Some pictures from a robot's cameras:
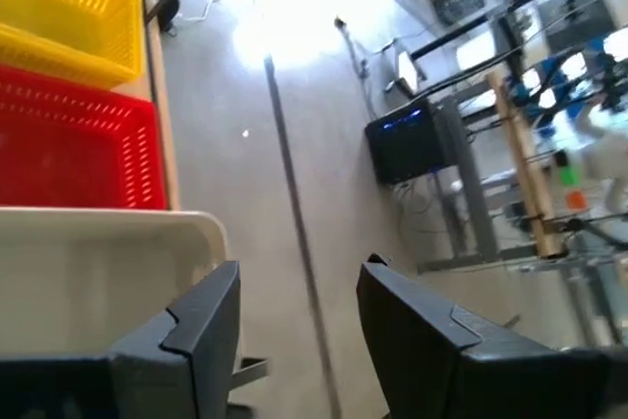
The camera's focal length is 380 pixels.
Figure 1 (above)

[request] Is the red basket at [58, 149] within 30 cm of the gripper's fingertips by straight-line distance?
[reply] No.
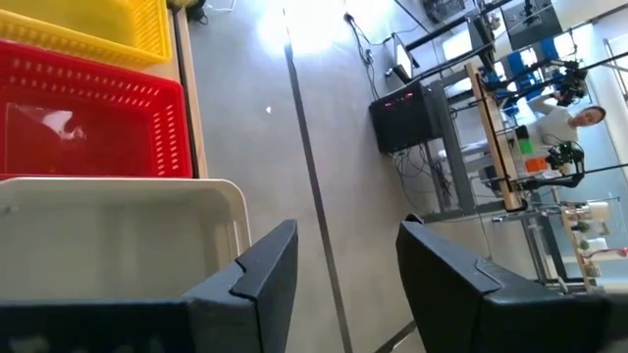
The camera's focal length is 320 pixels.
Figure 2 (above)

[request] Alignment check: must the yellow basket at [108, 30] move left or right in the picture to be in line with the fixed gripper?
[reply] right
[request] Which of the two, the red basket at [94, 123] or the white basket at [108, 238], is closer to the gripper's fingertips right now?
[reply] white basket
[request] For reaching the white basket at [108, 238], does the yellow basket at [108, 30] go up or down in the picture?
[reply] down
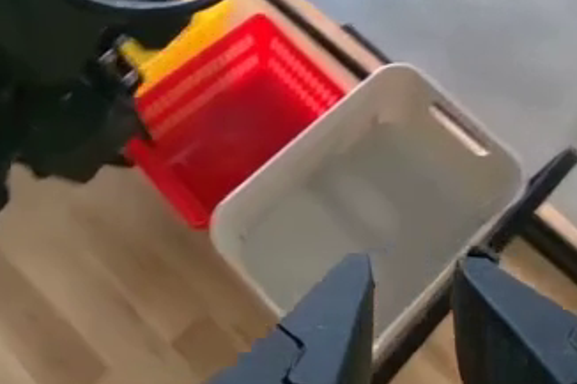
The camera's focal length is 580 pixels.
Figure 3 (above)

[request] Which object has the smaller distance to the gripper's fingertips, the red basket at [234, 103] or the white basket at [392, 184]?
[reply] white basket
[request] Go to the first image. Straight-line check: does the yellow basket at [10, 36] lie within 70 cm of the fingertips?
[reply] Yes.
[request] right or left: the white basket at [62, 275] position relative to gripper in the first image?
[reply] left
